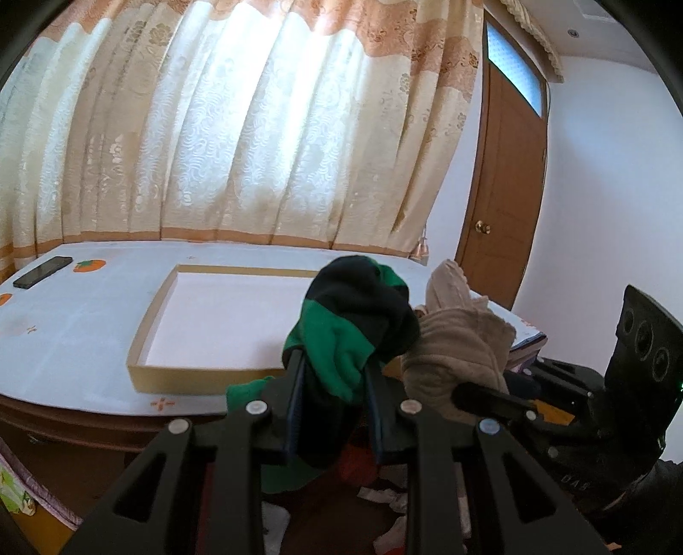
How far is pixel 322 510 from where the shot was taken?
219 mm

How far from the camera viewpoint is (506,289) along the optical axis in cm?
145.1

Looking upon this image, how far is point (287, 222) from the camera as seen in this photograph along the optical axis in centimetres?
69.5

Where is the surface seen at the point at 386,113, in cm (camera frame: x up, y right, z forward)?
(52.6, 15.3, 62.7)

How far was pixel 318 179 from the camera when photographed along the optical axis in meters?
0.664

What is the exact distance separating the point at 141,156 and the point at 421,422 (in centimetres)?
71.1

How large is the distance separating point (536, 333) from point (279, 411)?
58.5cm

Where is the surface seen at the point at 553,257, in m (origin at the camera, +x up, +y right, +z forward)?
(0.238, 1.495, 1.297)

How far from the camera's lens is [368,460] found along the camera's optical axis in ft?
0.904

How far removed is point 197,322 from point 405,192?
736 mm

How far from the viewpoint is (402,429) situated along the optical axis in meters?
0.071

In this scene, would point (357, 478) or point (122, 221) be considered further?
point (122, 221)

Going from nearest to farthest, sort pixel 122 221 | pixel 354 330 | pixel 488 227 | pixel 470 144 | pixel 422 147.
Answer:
1. pixel 354 330
2. pixel 122 221
3. pixel 422 147
4. pixel 470 144
5. pixel 488 227

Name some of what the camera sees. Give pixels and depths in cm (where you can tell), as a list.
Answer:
- open drawer (341, 503): 23.2 cm
- shallow cardboard box (149, 376): 15.7 cm
- white cloth (86, 324)
- phone (43, 272)
- brown door (504, 192): 109.0 cm

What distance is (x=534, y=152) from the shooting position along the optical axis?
3.543ft

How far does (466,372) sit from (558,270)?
1.849 m

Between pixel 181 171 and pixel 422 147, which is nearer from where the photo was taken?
pixel 181 171

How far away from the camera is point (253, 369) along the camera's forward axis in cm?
18.6
